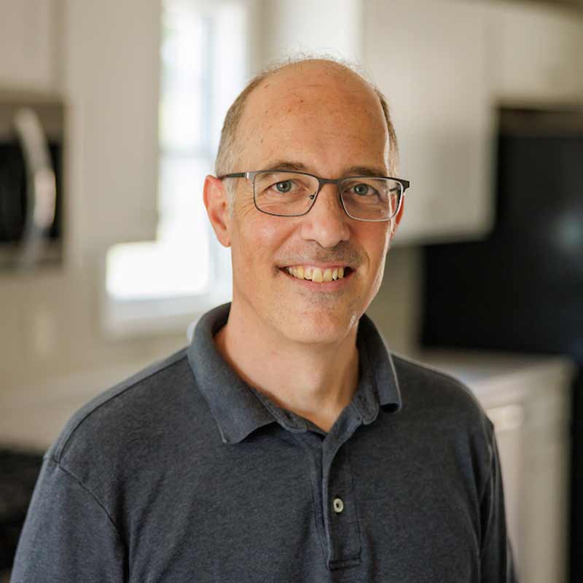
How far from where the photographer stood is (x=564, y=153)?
4223mm

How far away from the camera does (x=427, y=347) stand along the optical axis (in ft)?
15.3

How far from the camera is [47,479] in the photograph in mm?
1229

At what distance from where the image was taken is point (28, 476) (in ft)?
7.94

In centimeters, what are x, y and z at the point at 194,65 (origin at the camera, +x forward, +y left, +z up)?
(380, 35, 82)

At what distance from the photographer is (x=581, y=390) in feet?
14.1

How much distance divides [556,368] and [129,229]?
2015 mm

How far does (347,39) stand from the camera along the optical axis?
3543mm

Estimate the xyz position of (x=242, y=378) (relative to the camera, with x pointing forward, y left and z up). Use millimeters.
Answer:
(1375, 64, -114)

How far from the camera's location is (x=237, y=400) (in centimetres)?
130

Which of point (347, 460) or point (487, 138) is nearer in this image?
point (347, 460)

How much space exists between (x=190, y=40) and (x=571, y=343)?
6.39ft

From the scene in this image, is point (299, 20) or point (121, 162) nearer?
point (121, 162)

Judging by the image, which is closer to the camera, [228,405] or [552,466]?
[228,405]

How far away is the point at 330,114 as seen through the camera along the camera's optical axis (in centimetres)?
130

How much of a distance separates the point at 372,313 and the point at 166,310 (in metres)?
1.13

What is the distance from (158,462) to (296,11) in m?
2.76

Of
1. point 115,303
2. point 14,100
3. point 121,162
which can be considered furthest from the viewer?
point 115,303

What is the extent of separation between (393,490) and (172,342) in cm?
248

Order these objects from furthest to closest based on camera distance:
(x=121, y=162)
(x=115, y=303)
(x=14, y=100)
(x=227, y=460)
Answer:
(x=115, y=303)
(x=121, y=162)
(x=14, y=100)
(x=227, y=460)

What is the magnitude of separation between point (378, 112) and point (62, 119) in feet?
4.74

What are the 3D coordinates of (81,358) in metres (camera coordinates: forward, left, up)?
(3.42, 0.68, -0.22)

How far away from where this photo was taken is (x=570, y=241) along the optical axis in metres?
4.25
